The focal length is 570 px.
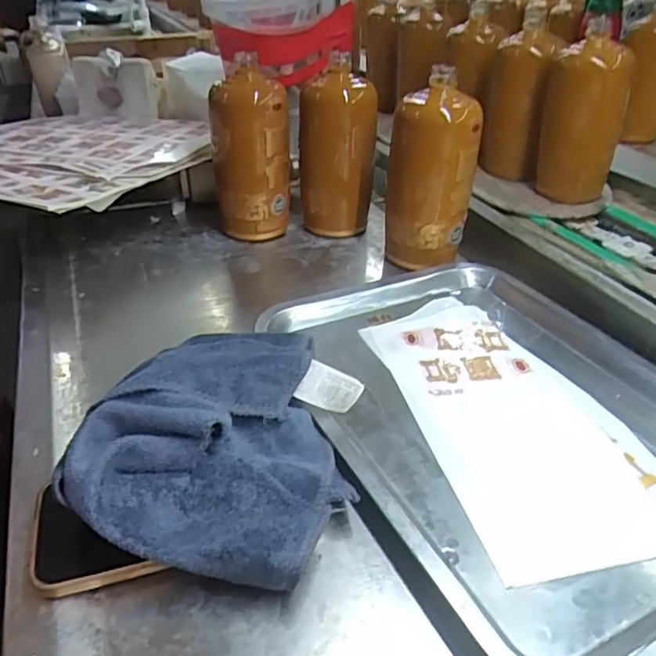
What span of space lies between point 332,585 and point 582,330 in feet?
1.050

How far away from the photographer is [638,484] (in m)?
0.367

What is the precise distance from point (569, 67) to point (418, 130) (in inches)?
8.85

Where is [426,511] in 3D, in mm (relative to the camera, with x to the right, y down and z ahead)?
(59, 110, 341)

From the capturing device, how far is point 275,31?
679mm

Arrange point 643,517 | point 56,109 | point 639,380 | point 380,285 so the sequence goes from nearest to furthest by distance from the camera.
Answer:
point 643,517 → point 639,380 → point 380,285 → point 56,109

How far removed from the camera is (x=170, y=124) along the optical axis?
79.3 centimetres

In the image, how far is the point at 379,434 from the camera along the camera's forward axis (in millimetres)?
398

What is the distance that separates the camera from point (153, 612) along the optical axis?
0.940ft

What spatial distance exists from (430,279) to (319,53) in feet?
1.221

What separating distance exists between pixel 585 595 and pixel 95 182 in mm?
551

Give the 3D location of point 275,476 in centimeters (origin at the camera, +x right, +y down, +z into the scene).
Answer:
(-2.9, 8.1, 31.3)

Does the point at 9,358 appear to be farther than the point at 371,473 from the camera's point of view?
Yes

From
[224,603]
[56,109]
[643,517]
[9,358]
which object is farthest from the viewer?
[9,358]

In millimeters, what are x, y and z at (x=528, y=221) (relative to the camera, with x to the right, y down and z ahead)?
(234, -125, 668)

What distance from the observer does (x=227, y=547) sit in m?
0.282

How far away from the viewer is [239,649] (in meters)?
0.272

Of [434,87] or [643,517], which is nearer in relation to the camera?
[643,517]

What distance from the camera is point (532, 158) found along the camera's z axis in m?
0.759

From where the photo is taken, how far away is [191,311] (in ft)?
1.792

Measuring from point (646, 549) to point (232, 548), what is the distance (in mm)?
235

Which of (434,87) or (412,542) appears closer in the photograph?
(412,542)

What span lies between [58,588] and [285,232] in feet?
1.549
